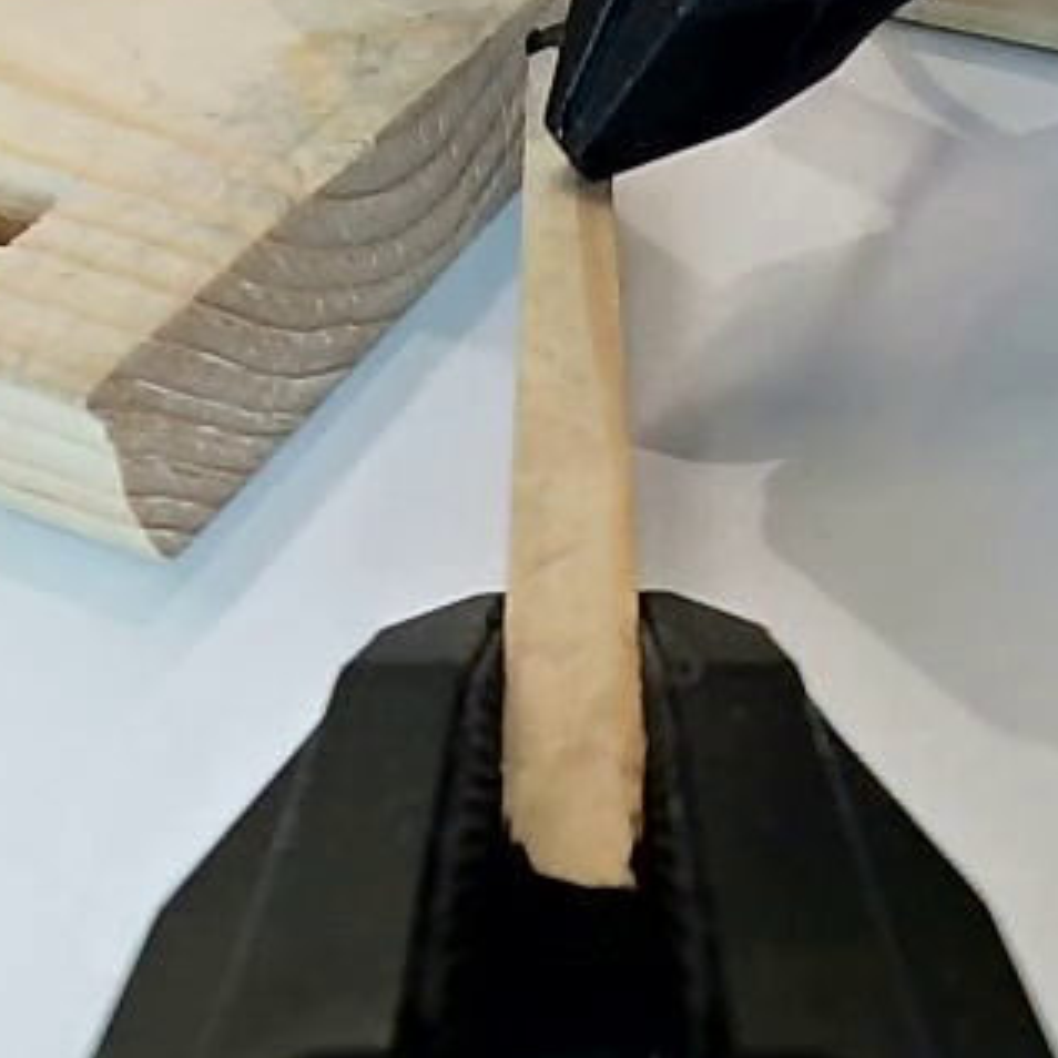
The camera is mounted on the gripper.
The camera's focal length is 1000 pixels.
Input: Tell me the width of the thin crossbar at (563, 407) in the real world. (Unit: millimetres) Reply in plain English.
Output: In reality, the thin crossbar at (563, 407) is 11 mm wide.
